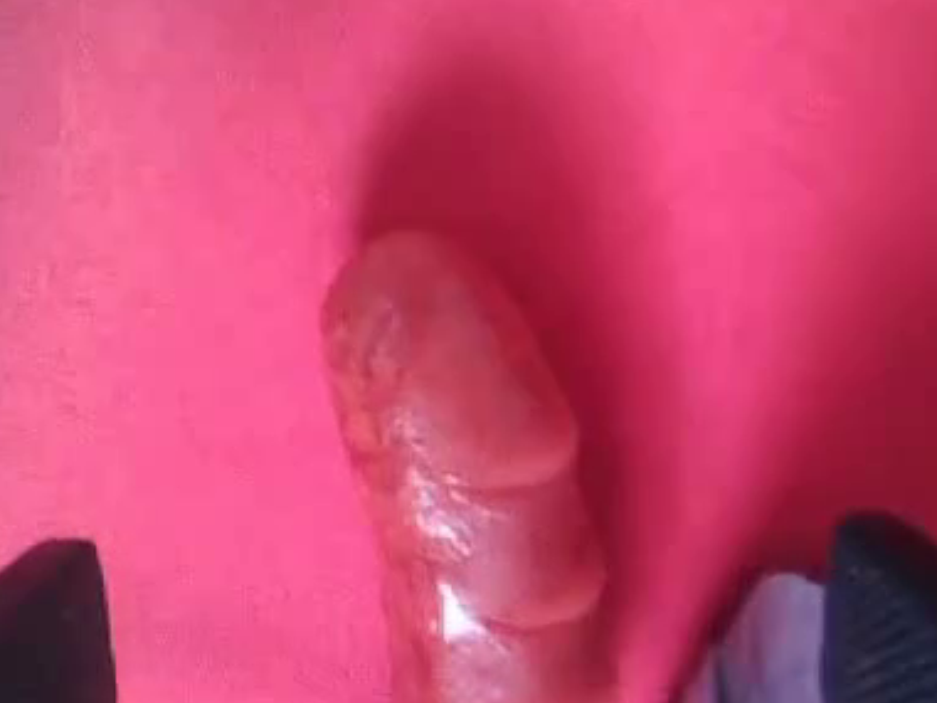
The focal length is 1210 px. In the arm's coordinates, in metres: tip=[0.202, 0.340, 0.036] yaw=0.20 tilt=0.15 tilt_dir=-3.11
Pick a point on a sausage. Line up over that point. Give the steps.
Sausage: pixel (464, 575)
Spot straight below the gripper: (482, 530)
Offset right in the picture ≈ -0.001 m
Offset up in the picture ≈ -0.006 m
Picture right, in the arm's axes = (cos(yaw), sin(yaw)) = (cos(0.20), sin(0.20)) = (0.980, 0.199)
Picture up, in the arm's axes = (-sin(yaw), cos(yaw)) = (-0.199, 0.980)
Move = offset right * picture right + offset up * picture up = -0.001 * (0.980, 0.199) + (-0.006) * (-0.199, 0.980) = (0.000, -0.006) m
New position = tip + move = (0.202, 0.340) + (0.000, -0.006) = (0.202, 0.334) m
Distance to move = sqrt(0.000^2 + (-0.006)^2) = 0.006 m
Already lined up (within 0.02 m)? 0.006 < 0.02, so yes
